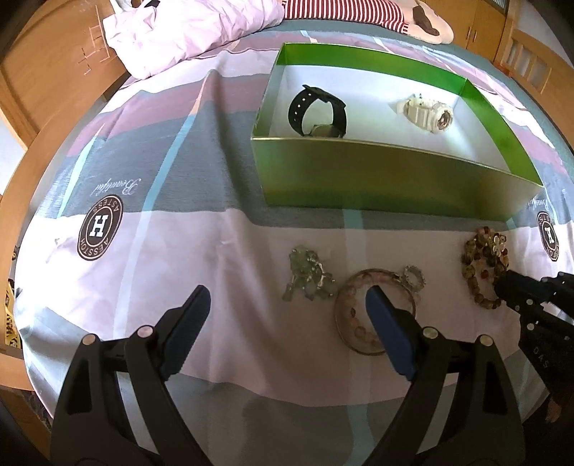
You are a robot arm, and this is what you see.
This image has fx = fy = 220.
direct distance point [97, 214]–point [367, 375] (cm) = 30.8
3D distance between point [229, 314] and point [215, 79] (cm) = 33.9
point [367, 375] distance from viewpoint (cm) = 11.7
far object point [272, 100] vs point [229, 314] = point [272, 100]
